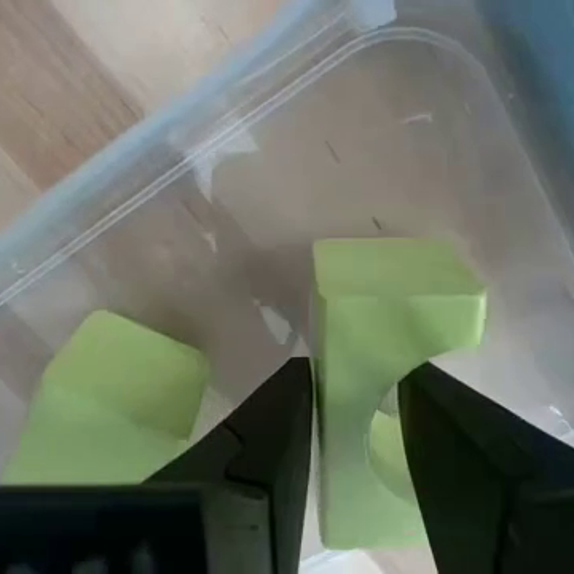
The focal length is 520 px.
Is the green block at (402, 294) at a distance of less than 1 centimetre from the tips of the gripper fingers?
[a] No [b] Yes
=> a
